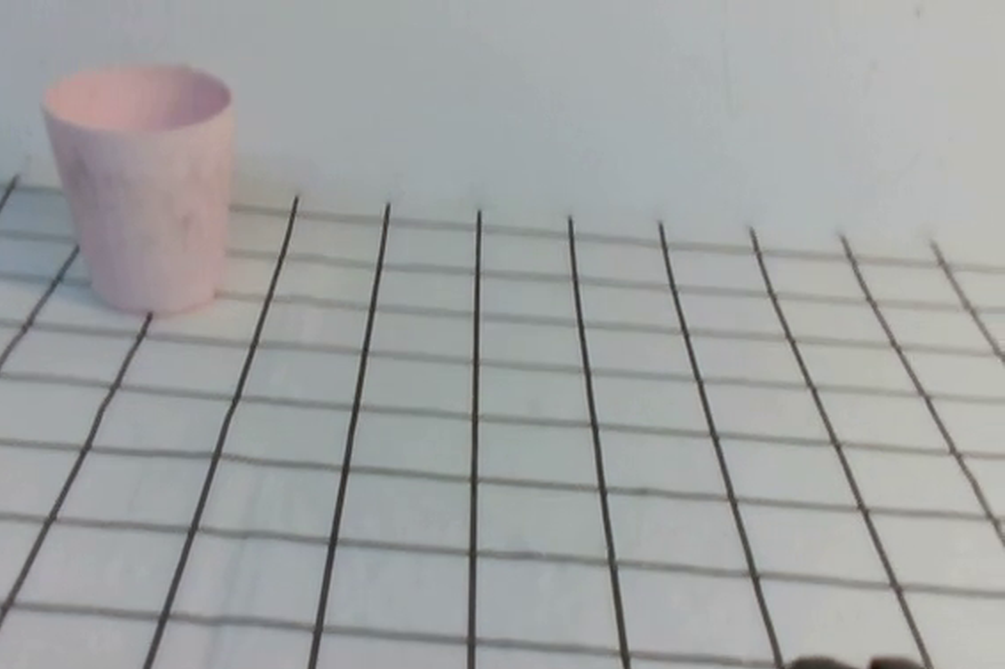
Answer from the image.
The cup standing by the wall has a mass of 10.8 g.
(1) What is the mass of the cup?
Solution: The cup has a mass of 10.8 g.
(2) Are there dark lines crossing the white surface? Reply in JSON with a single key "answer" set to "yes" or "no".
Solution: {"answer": "yes"}
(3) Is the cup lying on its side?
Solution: No, it is standing upright.
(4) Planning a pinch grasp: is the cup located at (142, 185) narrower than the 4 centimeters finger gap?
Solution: No
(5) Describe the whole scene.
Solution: A pink cup stands on a white surface marked with a grid of dark lines, over at the left near a plain pale wall. The rest of the surface is mostly empty, and two dark rounded shapes, likely the gripper's tips, poke in at the bottom right edge.
